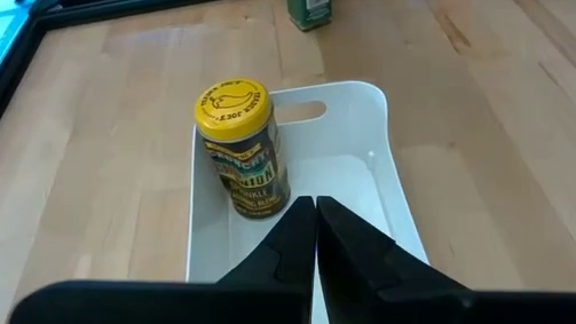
Input: What depth does the camera see the surface at 557,255 at (cm)? Tell me briefly.
Output: 26.6 centimeters from the camera.
Input: Am I right that the surface at 352,20 is closer to the camera than the surface at 237,176, or not? Yes or no?
Output: No.
Input: Range to the surface at 402,72 (cm)? Tell me briefly.
Output: The camera is 38.8 centimeters from the surface at 402,72.
Input: what is distance between the surface at 279,10 and the surface at 557,255
Give it in cm. Tell me briefly.
Output: Straight line: 39.3 centimeters.
Input: Find the distance between the surface at 279,10 and the camera. Give it in cm. Tell me briefly.
Output: Its depth is about 48.1 centimeters.
Input: Is the surface at 176,251 less than 73 centimeters from the camera? Yes or no?
Output: Yes.
Input: Straight-line distance, the surface at 352,20 to the surface at 237,176 (cm)? Tell me briefly.
Output: Roughly 29.5 centimeters.
Input: For this image, determine the depth of the surface at 5,26. Give it in cm. Tell me briefly.
Output: 223.9 centimeters from the camera.
